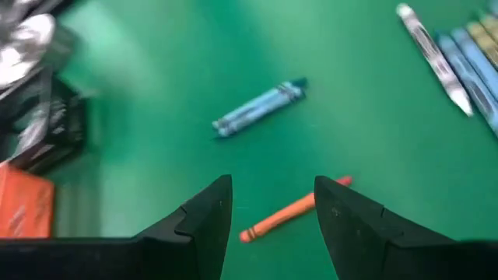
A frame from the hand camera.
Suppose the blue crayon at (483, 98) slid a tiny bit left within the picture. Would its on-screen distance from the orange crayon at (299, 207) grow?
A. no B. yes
A. no
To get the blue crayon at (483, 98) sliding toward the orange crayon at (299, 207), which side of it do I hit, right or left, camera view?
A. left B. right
B. right
